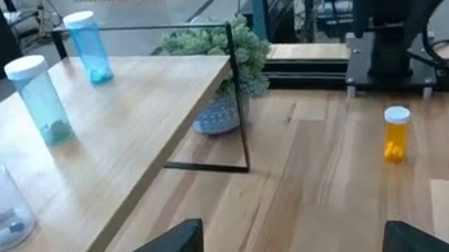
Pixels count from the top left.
If you cut out the white cap located at <27, 65> and the orange bottle located at <396, 115> and pasted them in a row reversing their left-to-right order, which would be leftmost, the white cap located at <27, 65> or the orange bottle located at <396, 115>?
=> the orange bottle
Splitting the photo down the middle, which half would be wrong to throw away if the white cap located at <27, 65> is needed, right or left?
=> left
Suppose a person claims the white cap located at <27, 65> is closer to the lens than the orange bottle located at <396, 115>. Is that person right or wrong?
=> right
Which way should the gripper move sideways to bump into the orange bottle located at <396, 115>, right or left, from the camera's view?
=> right
